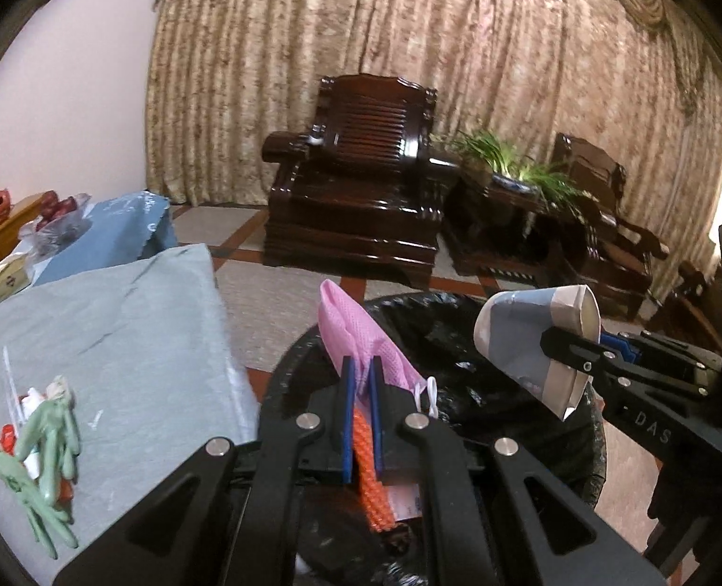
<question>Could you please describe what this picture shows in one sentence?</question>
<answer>Robot grippers are holding items over a round bin lined with a black bag, beside a grey-covered table in a room with carved dark wooden chairs and patterned curtains.</answer>
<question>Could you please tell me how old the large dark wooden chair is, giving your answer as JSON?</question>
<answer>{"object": "large dark wooden chair", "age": null, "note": "The age cannot be told from the photo."}</answer>
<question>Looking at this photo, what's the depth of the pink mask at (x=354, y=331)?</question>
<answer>127 millimetres</answer>
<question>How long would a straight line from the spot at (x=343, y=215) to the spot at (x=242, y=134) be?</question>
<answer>1260 millimetres</answer>
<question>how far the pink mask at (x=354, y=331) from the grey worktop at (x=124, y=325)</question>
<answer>345 millimetres</answer>
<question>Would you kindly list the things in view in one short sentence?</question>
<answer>I can see black grippers, a black-lined bin, a pink cloth-like item, orange netting, green gloves, a grey-covered table, wooden chairs, a green plant and curtains.</answer>
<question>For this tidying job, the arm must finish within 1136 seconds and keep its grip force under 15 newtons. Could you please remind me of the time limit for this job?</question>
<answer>The time limit for this job is 1136 seconds.</answer>
